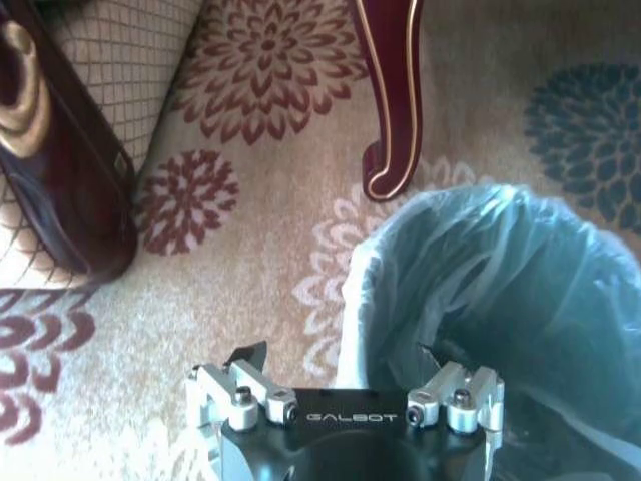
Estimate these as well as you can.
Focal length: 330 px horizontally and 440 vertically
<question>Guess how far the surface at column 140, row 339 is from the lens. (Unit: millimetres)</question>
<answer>~589 millimetres</answer>
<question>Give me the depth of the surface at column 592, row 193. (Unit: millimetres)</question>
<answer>~632 millimetres</answer>
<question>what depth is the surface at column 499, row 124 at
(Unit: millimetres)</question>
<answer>~742 millimetres</answer>
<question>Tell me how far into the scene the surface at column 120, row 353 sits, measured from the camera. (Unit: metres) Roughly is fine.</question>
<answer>~0.58 metres</answer>
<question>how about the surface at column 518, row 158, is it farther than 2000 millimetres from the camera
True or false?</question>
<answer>false</answer>
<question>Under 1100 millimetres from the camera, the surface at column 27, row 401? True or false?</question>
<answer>true</answer>
